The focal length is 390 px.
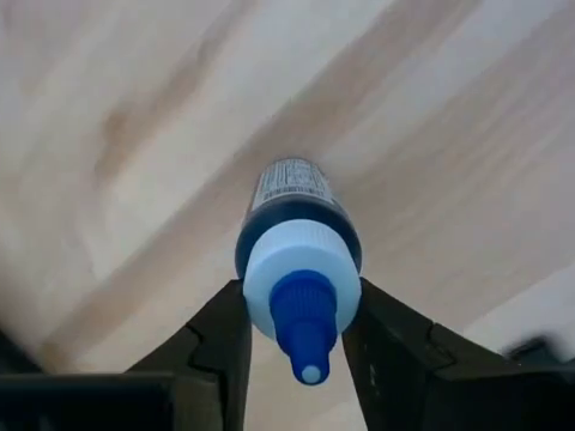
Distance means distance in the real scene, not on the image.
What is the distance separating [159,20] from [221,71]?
0.120 feet

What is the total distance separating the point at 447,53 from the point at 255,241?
0.412ft

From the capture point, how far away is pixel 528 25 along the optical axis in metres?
0.164

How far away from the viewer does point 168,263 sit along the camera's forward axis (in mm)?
208

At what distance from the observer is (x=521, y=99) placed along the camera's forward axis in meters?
0.171

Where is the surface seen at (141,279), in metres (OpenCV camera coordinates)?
(-0.082, 0.036, 0.212)

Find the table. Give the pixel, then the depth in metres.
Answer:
(86, 133), 0.193 metres

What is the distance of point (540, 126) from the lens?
17.3 centimetres

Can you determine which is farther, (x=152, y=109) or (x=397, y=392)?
(x=152, y=109)

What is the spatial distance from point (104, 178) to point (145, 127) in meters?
0.037

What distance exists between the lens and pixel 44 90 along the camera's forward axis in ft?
0.621

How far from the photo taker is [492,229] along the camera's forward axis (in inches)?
7.35

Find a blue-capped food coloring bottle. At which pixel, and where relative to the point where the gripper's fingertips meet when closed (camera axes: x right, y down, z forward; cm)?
(297, 256), offset (0.1, -1.1, -2.2)

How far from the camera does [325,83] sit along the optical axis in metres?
0.176

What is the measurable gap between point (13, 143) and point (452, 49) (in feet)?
0.728

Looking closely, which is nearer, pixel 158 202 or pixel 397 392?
pixel 397 392

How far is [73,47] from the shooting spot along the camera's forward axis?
0.599ft

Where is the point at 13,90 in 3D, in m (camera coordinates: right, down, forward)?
(-0.144, -0.066, 0.191)

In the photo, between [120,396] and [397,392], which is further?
[397,392]
